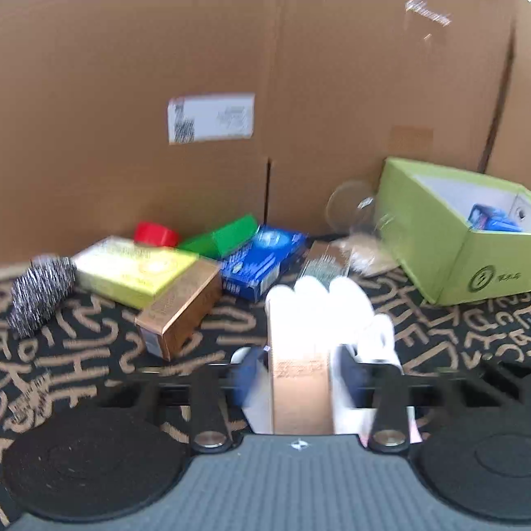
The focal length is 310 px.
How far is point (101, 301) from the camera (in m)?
0.22
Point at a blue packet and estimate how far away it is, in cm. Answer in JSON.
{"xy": [262, 255], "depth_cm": 27.3}
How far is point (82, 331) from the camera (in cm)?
18.9
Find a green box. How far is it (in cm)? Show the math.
Pixel: (221, 237)
Endpoints: (214, 229), (225, 256)
Size in the image = sqrt((225 - 214)**2 + (256 - 229)**2) = 29 px
Real size ~ 2.5 cm
Depth = focal length * real size / size in the image = 310 * 2.5 / 29 = 26.7 cm
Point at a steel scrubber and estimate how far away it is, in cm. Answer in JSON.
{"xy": [40, 290], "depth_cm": 17.3}
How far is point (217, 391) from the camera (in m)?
0.08
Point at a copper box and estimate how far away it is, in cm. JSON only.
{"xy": [301, 380], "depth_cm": 12.0}
